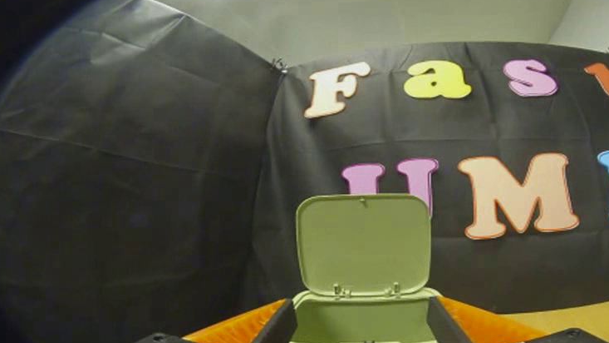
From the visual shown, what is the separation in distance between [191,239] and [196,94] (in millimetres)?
524

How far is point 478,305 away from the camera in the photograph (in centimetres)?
56.2

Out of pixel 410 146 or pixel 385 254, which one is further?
pixel 410 146

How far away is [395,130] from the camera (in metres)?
0.800

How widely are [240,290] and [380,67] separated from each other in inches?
42.42

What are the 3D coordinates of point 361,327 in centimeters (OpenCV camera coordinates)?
(7.9, 28.2, 34.3)

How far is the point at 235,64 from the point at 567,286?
4.880 feet

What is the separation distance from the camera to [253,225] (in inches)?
38.12

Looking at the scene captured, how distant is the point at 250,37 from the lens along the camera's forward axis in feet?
4.725

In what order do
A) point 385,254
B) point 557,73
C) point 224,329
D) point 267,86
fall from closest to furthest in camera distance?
point 224,329 < point 385,254 < point 557,73 < point 267,86

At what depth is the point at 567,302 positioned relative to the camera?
1.208 ft

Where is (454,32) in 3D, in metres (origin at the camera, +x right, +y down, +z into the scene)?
(0.703, -0.855, 1.020)

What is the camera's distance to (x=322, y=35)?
138.3cm

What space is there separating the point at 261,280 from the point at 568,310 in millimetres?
1115

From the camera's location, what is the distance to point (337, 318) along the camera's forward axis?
35.2 centimetres

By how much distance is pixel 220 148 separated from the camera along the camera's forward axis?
0.879 meters

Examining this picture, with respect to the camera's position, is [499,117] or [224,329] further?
[499,117]
